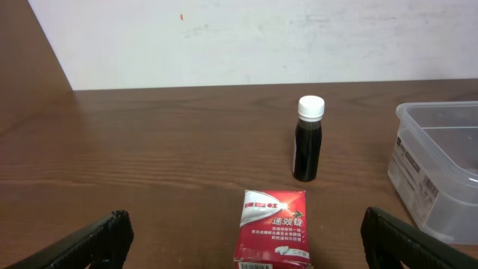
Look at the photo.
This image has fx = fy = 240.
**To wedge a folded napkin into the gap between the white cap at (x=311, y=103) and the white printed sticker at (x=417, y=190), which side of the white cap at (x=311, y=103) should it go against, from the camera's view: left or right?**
right

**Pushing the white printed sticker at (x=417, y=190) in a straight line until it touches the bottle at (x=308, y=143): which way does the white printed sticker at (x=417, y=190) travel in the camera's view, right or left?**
left

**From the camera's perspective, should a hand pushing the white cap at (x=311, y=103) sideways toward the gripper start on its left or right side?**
right

